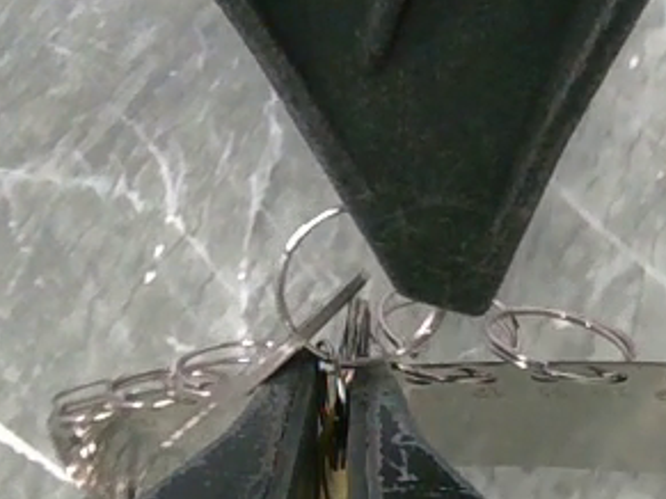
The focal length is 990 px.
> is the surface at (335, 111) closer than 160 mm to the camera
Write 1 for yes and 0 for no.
1
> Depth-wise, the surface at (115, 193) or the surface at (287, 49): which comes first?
the surface at (287, 49)
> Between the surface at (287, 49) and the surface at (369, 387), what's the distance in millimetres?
43 mm
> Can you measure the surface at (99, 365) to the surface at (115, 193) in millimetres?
73 mm
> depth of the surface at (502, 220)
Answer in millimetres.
116 mm
